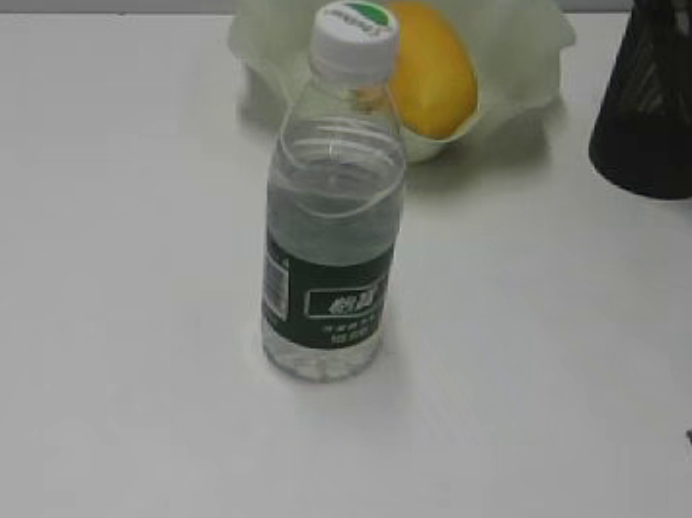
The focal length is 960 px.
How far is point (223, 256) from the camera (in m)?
0.515
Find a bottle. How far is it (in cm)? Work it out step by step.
Location: (336, 238)
Opposite edges: (268, 185), (402, 197)
Size in the image = √((402 - 268)² + (197 - 185)²) = 135 px
Real size ≈ 5.5 cm
Distance from the camera = focal length · real size / size in the image = 960 · 5.5 / 135 = 39.1 cm
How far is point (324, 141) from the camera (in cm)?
37.4
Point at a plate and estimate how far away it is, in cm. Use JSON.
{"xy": [531, 36], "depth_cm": 60.2}
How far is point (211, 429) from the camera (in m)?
0.437
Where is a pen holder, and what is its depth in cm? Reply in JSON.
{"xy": [683, 73], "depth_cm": 51.2}
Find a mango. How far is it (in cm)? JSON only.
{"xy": [431, 65], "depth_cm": 55.6}
